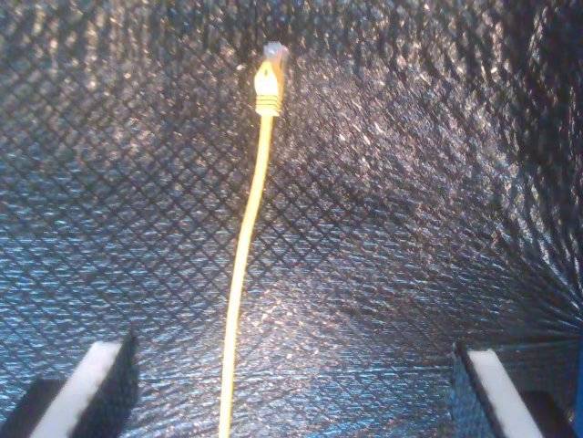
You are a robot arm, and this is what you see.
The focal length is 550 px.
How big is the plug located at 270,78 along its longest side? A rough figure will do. 4 cm
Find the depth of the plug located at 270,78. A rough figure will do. 29 cm
